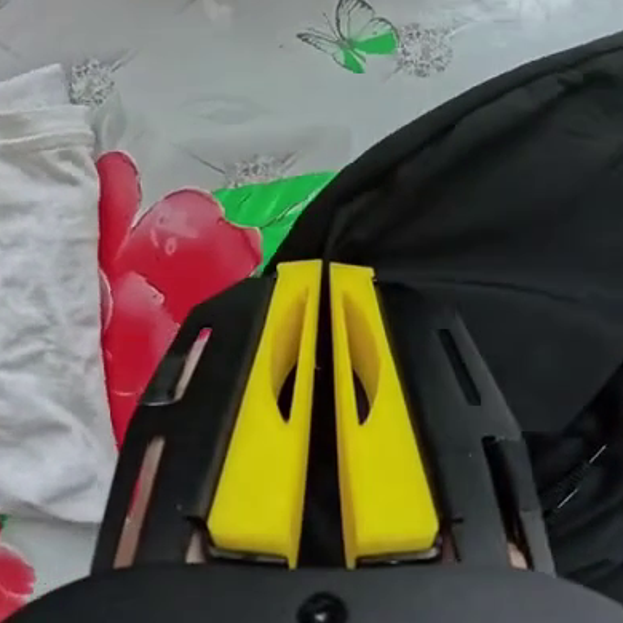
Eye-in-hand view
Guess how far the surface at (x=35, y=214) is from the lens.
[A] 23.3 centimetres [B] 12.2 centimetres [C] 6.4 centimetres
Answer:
A
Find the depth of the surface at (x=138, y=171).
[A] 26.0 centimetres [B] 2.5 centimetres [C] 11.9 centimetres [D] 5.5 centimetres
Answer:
A
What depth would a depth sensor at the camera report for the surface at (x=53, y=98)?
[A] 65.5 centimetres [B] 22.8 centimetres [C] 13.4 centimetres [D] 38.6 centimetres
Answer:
B
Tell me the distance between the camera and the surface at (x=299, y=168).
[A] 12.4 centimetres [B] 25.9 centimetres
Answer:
B
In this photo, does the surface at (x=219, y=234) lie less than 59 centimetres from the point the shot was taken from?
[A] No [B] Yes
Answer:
B
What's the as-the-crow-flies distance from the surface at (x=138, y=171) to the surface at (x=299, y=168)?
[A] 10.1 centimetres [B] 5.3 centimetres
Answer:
A
